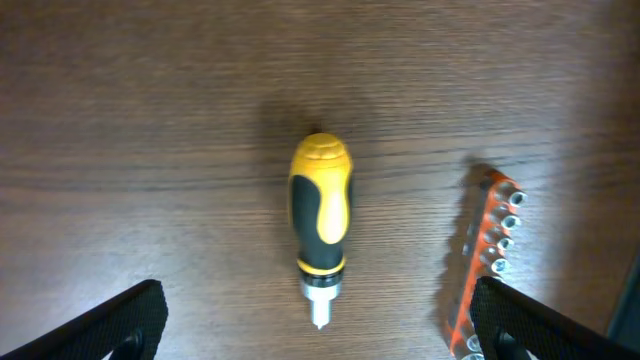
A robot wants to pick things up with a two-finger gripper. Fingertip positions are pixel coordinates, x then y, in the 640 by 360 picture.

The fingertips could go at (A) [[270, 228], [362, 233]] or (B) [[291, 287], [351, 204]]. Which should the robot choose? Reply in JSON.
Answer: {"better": "A", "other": "finger_hits_object"}

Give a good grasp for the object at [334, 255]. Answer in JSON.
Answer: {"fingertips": [[273, 238], [362, 236]]}

